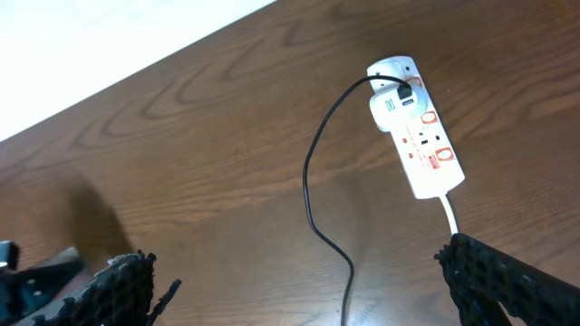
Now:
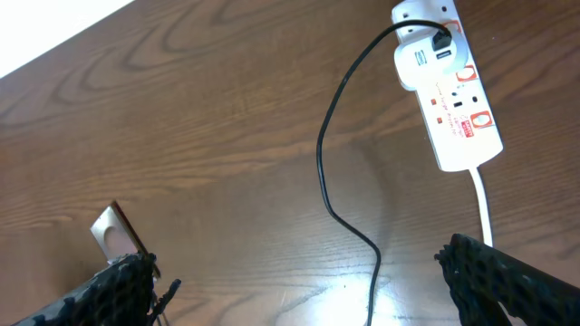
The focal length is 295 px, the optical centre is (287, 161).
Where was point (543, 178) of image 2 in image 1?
[502, 203]
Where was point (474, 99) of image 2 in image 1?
[437, 137]
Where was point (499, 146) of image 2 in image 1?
[462, 176]
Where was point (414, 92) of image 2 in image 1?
[389, 133]
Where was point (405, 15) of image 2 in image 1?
[377, 73]
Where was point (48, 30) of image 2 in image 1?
[80, 86]
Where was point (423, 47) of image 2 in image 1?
[391, 97]
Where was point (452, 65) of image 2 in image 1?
[415, 111]
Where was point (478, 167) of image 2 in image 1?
[447, 195]
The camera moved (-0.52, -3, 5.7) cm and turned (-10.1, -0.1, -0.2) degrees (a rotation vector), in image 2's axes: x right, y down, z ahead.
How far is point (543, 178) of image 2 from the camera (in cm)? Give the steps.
Same point in image 1: (502, 203)
Lens distortion: small
Corrected for the turn = (502, 203) rotated by (10.1, 0.1, 0.2) degrees = (501, 151)
Disparity in x = 501 − 543 = -42 px
Pixels from centre = 501 − 287 = 214 px
Depth = (focal length × move right − pixels from centre × move ahead) ÷ disparity = (295 × (-0.52) − 214 × 5.7) ÷ (-42) = (-153.4 − 1219.8) ÷ (-42) = -1373.2 ÷ (-42) = 32.7 cm
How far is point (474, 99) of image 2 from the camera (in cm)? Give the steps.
Same point in image 1: (437, 137)
Lens distortion: small
Corrected for the turn = (437, 137) rotated by (10.1, 0.1, 0.2) degrees = (442, 84)
Disparity in x = 442 − 474 = -32 px
Pixels from centre = 442 − 287 = 155 px
Depth = (focal length × move right − pixels from centre × move ahead) ÷ disparity = (295 × (-0.52) − 155 × 5.7) ÷ (-32) = (-153.4 − 883.5) ÷ (-32) = -1036.9 ÷ (-32) = 32.4 cm
